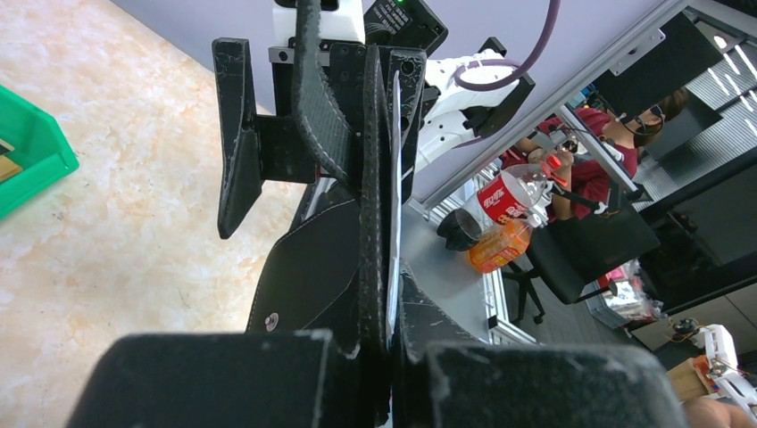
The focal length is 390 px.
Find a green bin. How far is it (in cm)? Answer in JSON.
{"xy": [43, 155], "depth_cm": 45.9}
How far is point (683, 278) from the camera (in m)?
4.14
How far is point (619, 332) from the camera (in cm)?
388.1
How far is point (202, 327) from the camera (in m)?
0.49
